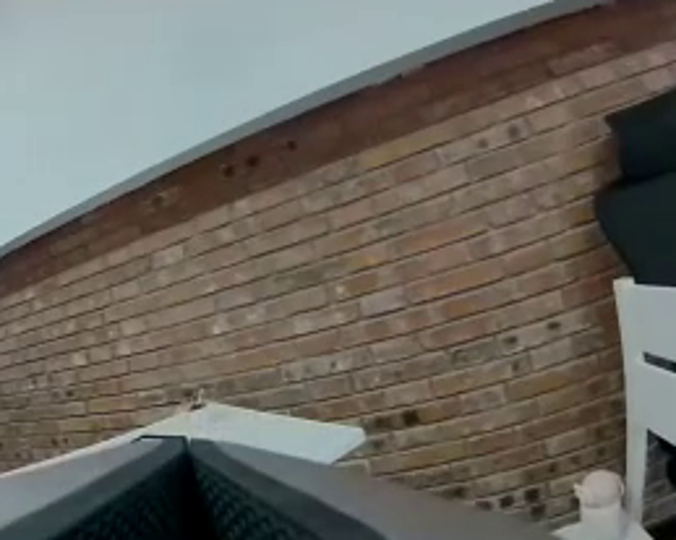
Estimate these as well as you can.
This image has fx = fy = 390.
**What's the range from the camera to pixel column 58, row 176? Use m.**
0.967

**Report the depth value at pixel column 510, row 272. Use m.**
0.965

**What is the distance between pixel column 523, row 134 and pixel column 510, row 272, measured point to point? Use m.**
0.327

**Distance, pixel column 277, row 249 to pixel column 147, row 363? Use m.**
0.542

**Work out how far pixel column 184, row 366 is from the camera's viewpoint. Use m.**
1.068

